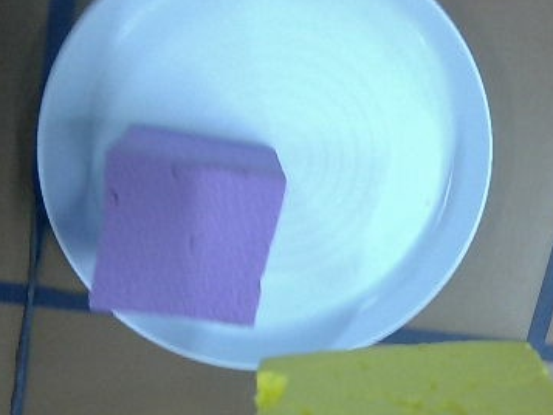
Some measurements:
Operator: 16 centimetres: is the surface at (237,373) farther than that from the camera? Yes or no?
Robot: Yes
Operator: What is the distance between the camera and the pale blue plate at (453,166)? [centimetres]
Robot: It's 33.4 centimetres away.
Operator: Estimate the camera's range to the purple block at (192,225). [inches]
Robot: Roughly 11.0 inches from the viewpoint.
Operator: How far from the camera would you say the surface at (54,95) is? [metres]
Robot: Approximately 0.310 metres.
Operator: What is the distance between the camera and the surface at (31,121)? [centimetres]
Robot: Roughly 32.1 centimetres from the viewpoint.
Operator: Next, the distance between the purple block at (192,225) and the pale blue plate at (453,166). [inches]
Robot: 5.1 inches
